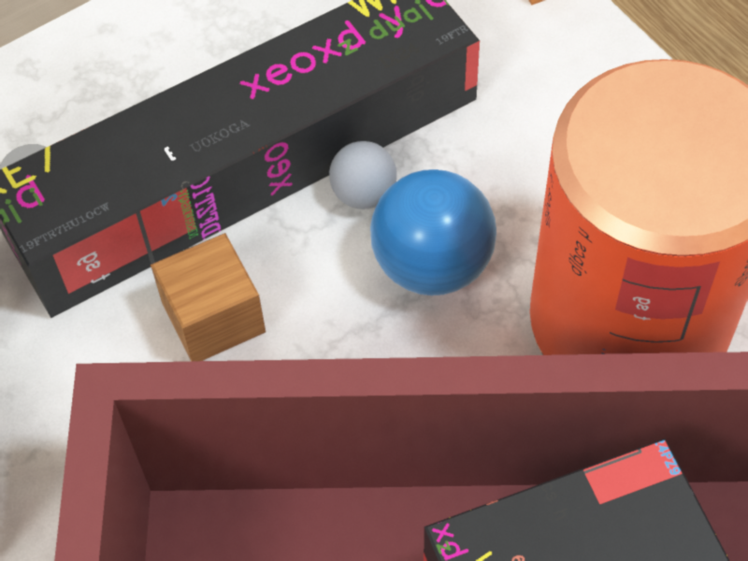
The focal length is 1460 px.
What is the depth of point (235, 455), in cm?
48.1
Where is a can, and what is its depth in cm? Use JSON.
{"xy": [645, 214], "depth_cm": 43.2}
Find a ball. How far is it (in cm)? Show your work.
Pixel: (433, 232)
Edge pixels: (370, 232), (496, 232)
Apparent span = 496 − 370 = 126 px
Actual span ≈ 4.5 cm
Depth = focal length × actual span / apparent span = 1460 × 4.5 / 126 = 52.1 cm
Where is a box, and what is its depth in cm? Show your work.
Pixel: (230, 142)
Edge pixels: (12, 250), (461, 19)
Apparent span = √((461 − 12)² + (250 − 19)²) = 505 px
Actual span ≈ 19.2 cm
Depth = focal length × actual span / apparent span = 1460 × 19.2 / 505 = 55.5 cm
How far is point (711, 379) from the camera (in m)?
0.443
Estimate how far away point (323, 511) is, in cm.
50.1
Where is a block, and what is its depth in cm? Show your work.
Pixel: (209, 297)
Edge pixels: (188, 248), (232, 347)
Apparent span = √((232 − 188)² + (347 − 248)²) = 108 px
Actual span ≈ 4.0 cm
Depth = focal length × actual span / apparent span = 1460 × 4.0 / 108 = 54.1 cm
